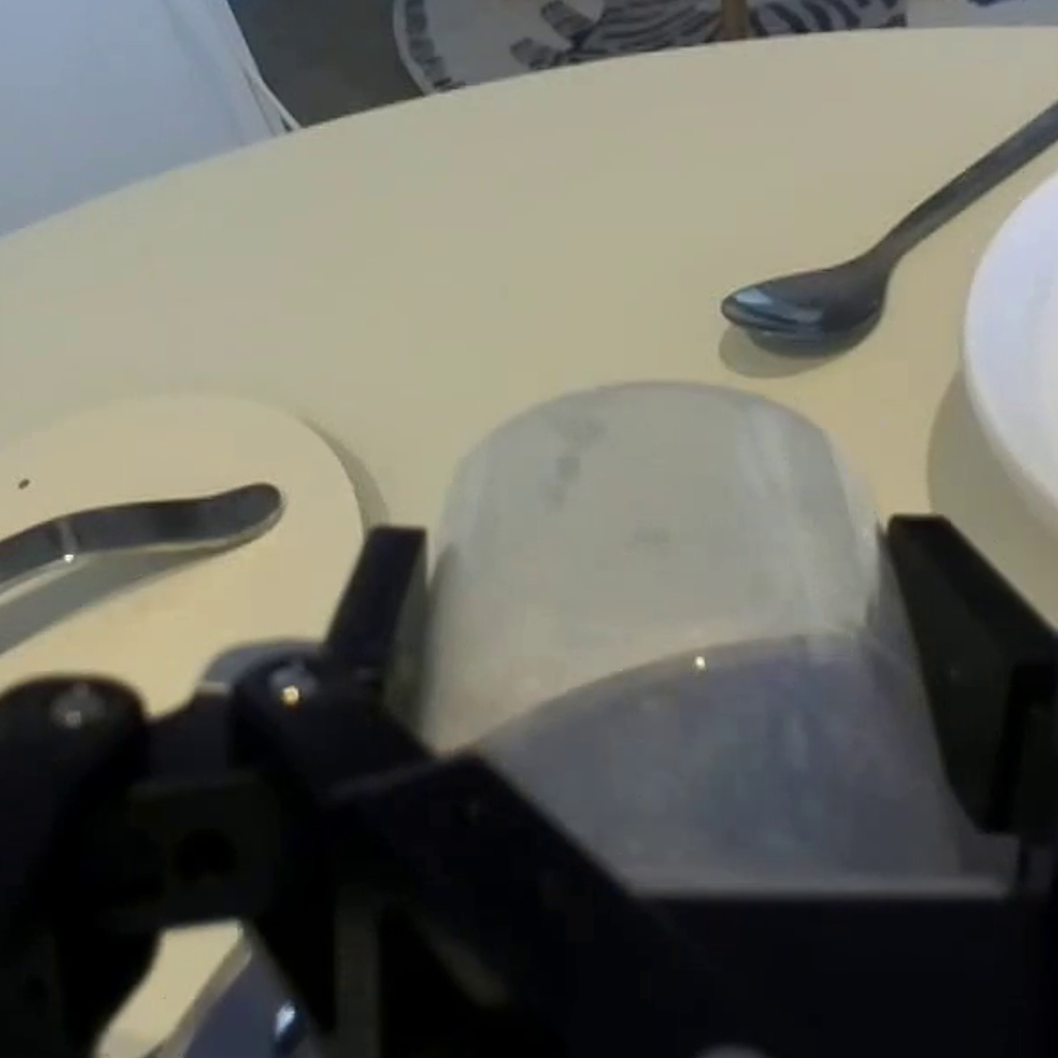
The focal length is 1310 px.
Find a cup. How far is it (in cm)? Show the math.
Location: (652, 568)
Edge pixels: (427, 653), (906, 623)
Size in pixels = √((906 - 427)² + (653 - 623)²) = 480 px
Actual size ≈ 5.5 cm
Depth = focal length × actual size / size in pixels = 1310 × 5.5 / 480 = 15.0 cm
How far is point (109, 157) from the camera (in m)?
1.466
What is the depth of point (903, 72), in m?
0.491
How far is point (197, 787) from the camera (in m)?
0.113
